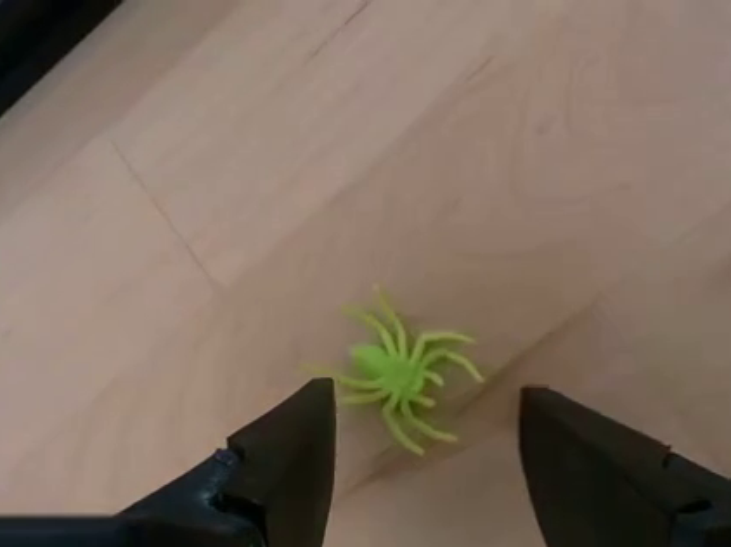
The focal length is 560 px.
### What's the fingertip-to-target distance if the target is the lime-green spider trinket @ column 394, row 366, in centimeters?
1.1 centimetres.

